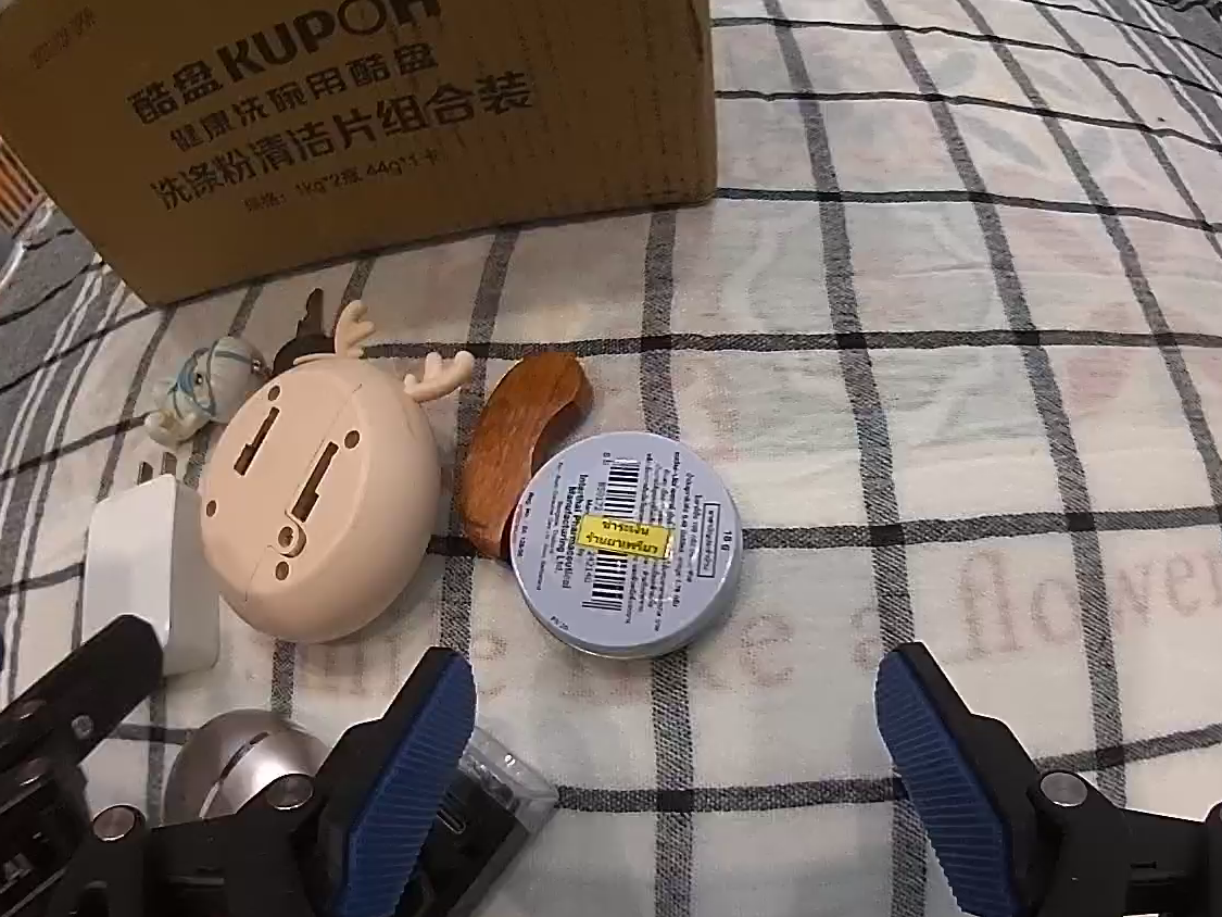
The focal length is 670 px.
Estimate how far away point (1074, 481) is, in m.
0.15
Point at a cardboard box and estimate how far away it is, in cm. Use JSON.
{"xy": [418, 8], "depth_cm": 11.9}
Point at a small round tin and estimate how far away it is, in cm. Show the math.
Position in the image: (622, 527)
Edge pixels: (591, 437), (663, 653)
Size in pixels = sqrt((663 - 591)^2 + (653 - 437)^2) = 228 px
True size ≈ 4.9 cm
Distance = focal length * true size / size in pixels = 670 * 4.9 / 228 = 14.4 cm
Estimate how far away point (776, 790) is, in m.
0.13
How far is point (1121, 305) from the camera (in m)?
0.17
